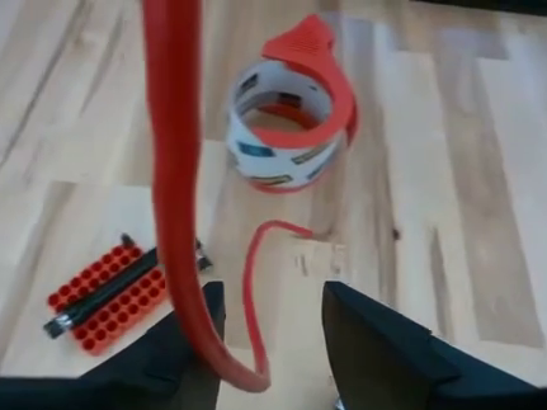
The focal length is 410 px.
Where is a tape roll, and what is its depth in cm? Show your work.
Pixel: (295, 86)
Endpoints: (239, 172), (335, 61)
Size in pixels = √((335 − 239)² + (172 − 61)²) = 147 px
Real size ≈ 10.5 cm
Depth = focal length × real size ÷ size in pixels = 410 × 10.5 ÷ 147 = 29.3 cm
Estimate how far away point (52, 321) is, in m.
0.23
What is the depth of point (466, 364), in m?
0.06
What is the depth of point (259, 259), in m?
0.28
